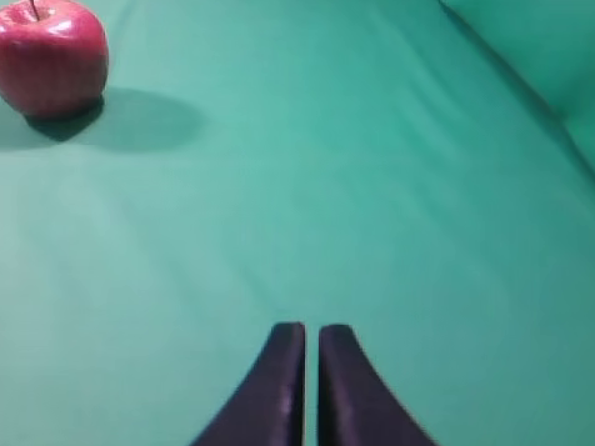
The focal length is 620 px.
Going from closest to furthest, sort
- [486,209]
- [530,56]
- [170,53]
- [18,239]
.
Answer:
1. [18,239]
2. [486,209]
3. [530,56]
4. [170,53]

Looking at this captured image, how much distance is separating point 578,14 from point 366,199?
188mm

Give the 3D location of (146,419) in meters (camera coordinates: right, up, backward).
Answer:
(-0.062, -0.081, -0.262)

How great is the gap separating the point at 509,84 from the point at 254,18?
0.240 m

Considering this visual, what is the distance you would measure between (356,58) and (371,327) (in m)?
0.288

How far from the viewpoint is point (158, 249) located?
13.26 inches

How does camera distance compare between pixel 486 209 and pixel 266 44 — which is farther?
pixel 266 44

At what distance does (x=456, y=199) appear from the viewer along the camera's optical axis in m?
0.377

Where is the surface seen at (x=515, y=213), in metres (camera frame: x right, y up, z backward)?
(0.131, 0.006, -0.369)

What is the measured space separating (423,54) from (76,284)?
13.84 inches

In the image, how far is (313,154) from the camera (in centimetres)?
40.8

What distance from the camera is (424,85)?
0.485m

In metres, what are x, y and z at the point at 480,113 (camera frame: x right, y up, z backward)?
(0.136, 0.082, -0.454)

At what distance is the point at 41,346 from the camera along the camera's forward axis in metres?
0.287

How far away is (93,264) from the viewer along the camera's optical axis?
1.074 feet

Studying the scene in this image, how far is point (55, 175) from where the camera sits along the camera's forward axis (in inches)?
15.06

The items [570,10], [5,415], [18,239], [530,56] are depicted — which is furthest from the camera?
[530,56]

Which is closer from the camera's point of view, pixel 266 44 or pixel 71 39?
pixel 71 39

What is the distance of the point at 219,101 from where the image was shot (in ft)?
1.494

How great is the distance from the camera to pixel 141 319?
301 millimetres

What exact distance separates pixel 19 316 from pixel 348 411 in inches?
10.04

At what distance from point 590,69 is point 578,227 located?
10.8 cm
